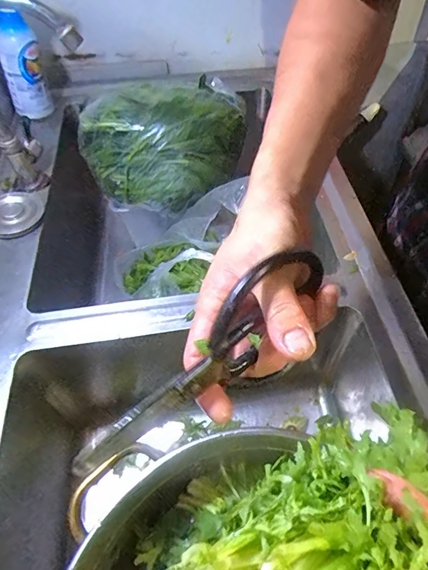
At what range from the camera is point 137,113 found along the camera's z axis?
2.285 feet

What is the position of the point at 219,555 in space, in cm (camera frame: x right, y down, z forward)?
(0.3, 13.6, 20.9)

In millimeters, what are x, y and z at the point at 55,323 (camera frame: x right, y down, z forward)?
(-189, 46, 504)

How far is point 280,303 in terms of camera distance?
0.271 metres

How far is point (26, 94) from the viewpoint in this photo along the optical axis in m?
0.747

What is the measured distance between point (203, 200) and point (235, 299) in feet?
1.391

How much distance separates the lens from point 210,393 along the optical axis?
11.21 inches

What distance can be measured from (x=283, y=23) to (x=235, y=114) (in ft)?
0.896

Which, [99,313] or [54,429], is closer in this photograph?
[99,313]

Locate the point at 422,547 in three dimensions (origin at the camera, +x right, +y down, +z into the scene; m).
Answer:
(0.107, 0.134, 0.204)

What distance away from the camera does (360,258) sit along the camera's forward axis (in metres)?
0.541

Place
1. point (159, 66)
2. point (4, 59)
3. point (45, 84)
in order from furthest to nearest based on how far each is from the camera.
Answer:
point (159, 66)
point (45, 84)
point (4, 59)

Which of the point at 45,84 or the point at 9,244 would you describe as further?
the point at 45,84

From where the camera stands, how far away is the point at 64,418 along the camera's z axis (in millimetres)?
588

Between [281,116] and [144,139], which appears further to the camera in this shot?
[144,139]

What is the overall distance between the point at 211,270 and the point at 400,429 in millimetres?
178

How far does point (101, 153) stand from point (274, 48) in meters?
0.459

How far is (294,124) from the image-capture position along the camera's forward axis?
1.109 ft

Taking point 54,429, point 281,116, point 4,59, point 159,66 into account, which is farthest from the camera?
point 159,66

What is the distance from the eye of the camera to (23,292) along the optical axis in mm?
559

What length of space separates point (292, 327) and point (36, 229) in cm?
48.1

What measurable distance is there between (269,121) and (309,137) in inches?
1.55

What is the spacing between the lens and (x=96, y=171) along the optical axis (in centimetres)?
76.0
